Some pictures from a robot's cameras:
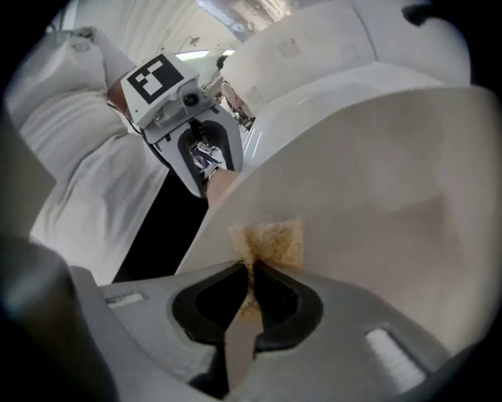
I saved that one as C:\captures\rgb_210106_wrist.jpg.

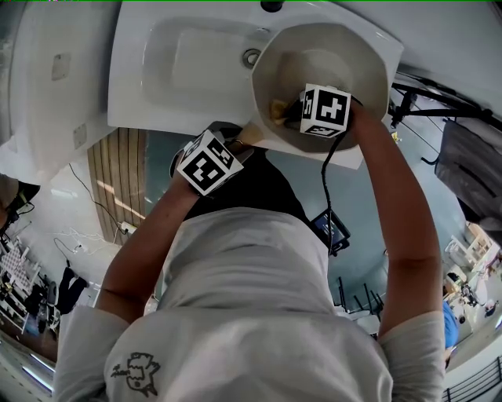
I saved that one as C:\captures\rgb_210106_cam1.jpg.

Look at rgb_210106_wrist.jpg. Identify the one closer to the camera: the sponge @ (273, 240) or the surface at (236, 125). The sponge @ (273, 240).
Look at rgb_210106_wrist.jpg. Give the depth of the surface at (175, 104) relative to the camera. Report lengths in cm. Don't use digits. Ten centimetres.
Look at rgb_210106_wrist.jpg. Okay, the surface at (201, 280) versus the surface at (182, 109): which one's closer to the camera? The surface at (201, 280).
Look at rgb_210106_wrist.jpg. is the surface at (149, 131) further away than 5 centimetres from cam Yep.
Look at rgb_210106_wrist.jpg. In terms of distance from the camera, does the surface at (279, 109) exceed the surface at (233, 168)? Yep.
